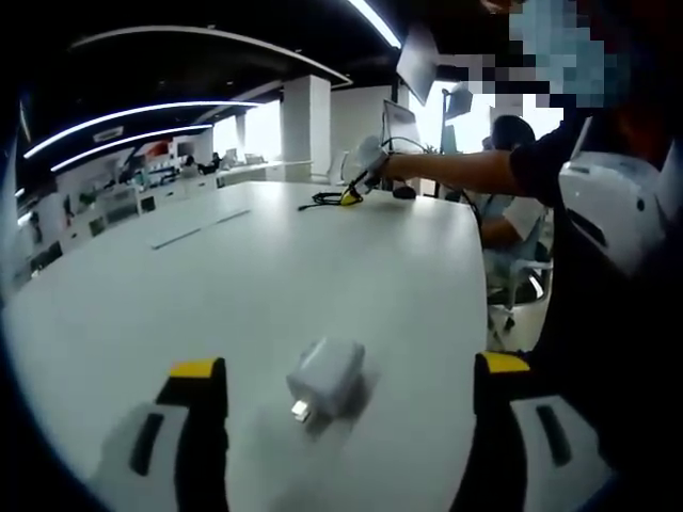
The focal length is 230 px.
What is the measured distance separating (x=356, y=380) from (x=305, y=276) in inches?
6.25

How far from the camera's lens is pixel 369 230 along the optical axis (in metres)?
0.433

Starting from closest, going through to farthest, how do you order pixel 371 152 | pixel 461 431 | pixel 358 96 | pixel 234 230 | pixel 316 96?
pixel 461 431
pixel 234 230
pixel 371 152
pixel 316 96
pixel 358 96

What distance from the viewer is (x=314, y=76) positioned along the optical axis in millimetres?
3499

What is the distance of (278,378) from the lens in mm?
148

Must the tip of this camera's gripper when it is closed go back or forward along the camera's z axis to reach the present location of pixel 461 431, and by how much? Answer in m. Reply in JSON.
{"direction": "back", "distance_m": 0.023}

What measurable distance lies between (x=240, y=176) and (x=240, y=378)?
3.525 metres

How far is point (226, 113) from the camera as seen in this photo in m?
5.502

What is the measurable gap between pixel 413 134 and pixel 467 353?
1.102 meters

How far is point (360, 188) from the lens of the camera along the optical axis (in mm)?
559

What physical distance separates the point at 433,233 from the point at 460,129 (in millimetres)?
4562

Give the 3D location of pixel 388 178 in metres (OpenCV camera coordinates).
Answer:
(0.105, -0.193, 0.534)

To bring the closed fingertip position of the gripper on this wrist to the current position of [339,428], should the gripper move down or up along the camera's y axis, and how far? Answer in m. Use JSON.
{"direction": "down", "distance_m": 0.061}

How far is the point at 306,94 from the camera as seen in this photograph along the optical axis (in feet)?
11.772

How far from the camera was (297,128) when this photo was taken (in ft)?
13.138

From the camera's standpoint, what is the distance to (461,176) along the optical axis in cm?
41.5

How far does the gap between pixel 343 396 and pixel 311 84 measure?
489.4cm

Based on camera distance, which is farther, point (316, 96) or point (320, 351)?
point (316, 96)

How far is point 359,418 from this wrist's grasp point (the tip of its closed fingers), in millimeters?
59

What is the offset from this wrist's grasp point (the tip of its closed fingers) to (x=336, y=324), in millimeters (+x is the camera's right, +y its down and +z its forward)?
(-7, 15, 81)

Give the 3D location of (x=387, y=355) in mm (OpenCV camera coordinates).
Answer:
(34, 83, 171)

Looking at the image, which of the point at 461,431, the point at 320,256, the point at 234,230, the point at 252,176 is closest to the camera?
the point at 461,431

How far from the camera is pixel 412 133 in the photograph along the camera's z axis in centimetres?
97.2

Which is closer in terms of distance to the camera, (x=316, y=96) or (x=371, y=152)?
(x=371, y=152)

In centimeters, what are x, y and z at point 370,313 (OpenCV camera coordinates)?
(2.4, 5.8, 22.1)

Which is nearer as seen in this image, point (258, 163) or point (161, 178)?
point (258, 163)

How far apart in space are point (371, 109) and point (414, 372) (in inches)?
217.75
